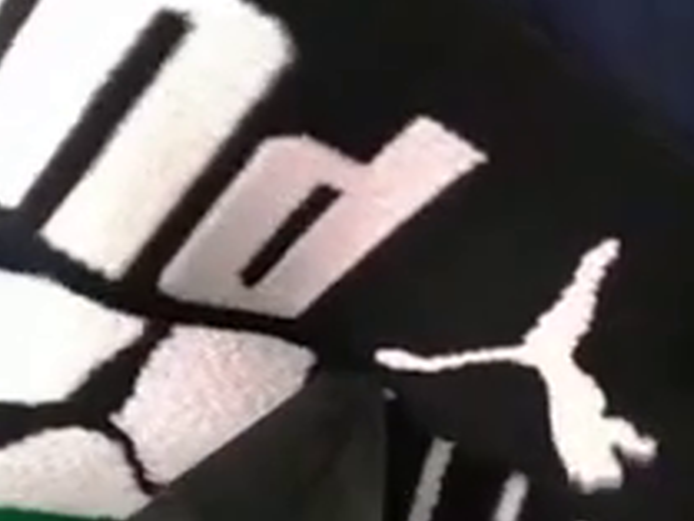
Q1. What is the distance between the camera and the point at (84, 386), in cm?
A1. Close to 10.8 centimeters.

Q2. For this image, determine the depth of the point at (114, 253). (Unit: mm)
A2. Maybe 99 millimeters.

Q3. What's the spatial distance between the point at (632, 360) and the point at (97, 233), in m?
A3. About 0.053 meters, straight-line.

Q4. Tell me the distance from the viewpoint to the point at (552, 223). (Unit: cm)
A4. The camera is 9.9 centimeters from the point at (552, 223).

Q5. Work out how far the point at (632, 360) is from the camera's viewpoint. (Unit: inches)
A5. About 4.3 inches from the camera.

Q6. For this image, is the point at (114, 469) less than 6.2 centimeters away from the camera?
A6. no

